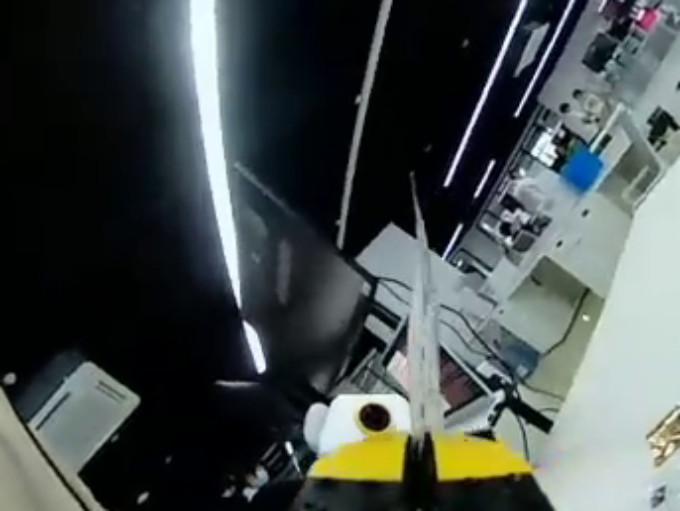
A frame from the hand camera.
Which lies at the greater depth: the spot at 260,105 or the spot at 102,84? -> the spot at 260,105
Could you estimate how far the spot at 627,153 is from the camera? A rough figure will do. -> 2.3 m
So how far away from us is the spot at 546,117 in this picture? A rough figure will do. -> 5.0 m
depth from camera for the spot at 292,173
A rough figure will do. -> 3.5 m
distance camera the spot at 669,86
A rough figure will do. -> 1.7 m
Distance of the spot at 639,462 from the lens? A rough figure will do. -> 0.3 m
